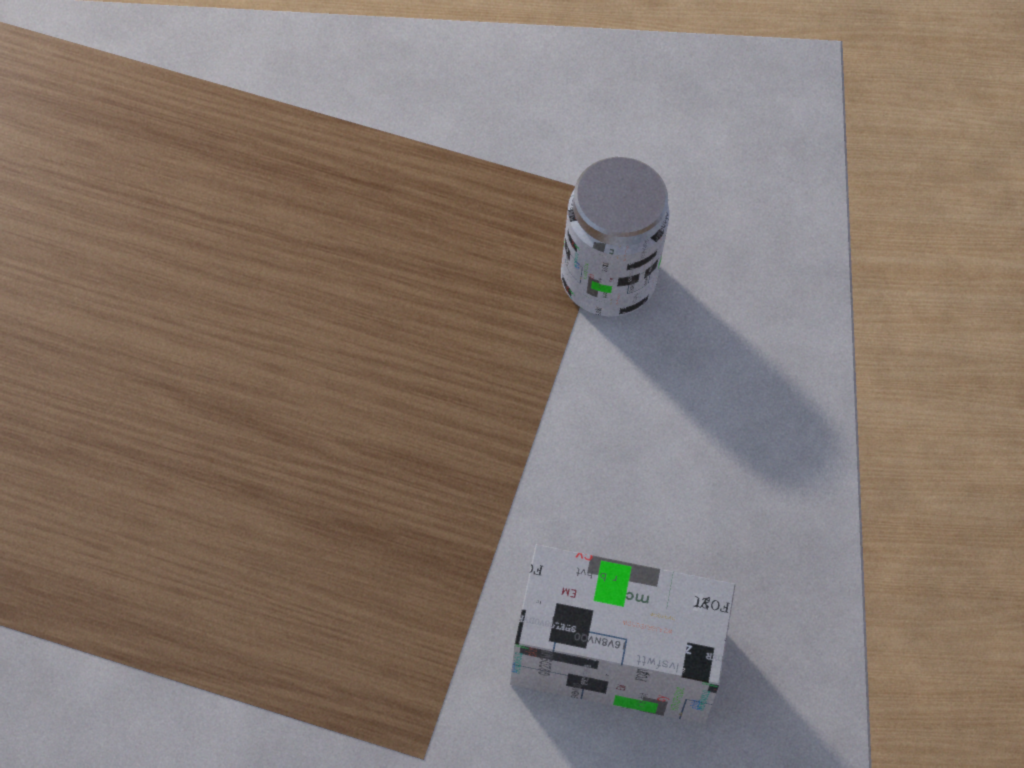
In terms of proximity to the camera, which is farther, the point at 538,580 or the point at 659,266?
the point at 659,266

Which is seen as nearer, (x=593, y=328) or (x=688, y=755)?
(x=688, y=755)

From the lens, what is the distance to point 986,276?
2.277 m

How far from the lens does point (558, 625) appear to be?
1.275m

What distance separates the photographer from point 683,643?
127.3 cm

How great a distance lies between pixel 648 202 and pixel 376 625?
0.317 meters

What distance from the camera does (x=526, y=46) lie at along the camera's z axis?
1.555 metres

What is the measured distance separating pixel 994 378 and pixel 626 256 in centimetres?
94.6

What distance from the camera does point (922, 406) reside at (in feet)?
7.230

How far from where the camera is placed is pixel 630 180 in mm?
1379

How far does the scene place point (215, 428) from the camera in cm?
140.6

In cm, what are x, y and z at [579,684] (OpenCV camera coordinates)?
(4.1, 18.2, 130.9)

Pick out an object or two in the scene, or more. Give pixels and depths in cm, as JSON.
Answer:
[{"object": "box", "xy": [622, 634], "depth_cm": 127.4}]

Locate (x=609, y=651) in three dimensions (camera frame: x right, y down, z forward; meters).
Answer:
(0.057, 0.157, 1.269)

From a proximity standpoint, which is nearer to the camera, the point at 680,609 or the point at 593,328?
the point at 680,609

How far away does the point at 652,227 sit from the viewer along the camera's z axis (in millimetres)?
1366

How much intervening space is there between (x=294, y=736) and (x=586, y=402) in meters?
0.294

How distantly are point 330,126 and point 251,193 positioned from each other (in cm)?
7.7
